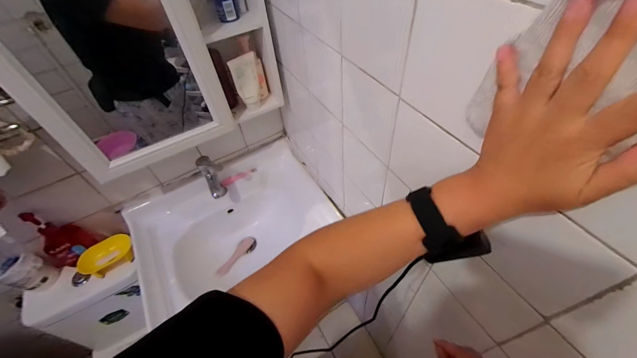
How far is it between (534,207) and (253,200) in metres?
0.96

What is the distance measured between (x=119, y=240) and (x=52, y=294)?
29.0 centimetres

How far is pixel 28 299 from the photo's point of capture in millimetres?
976

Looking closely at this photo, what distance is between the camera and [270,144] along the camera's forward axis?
1115 mm

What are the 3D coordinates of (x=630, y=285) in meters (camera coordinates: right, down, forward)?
(0.271, 0.093, 0.249)

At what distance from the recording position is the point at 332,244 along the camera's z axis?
1.102 ft

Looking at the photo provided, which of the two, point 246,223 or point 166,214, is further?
point 246,223

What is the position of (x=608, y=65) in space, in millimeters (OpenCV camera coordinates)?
(189, -74, 187)

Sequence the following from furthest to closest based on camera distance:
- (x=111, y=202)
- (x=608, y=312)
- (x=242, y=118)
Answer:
(x=111, y=202) → (x=242, y=118) → (x=608, y=312)

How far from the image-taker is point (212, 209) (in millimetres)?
1031

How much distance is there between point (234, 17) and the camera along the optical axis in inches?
27.38

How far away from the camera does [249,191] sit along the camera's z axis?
1095mm

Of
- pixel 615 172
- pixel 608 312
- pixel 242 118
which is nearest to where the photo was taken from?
pixel 615 172

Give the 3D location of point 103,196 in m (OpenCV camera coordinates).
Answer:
(-0.695, 0.057, 0.927)

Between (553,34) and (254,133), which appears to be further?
(254,133)

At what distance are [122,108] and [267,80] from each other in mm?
779

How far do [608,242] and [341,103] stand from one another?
45.1 centimetres

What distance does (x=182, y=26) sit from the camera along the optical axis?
591mm

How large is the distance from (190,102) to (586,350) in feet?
5.35

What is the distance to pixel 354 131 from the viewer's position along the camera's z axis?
59.0cm

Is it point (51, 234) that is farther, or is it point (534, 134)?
point (51, 234)

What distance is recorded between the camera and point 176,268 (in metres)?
1.01

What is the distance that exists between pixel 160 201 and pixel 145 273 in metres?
0.25
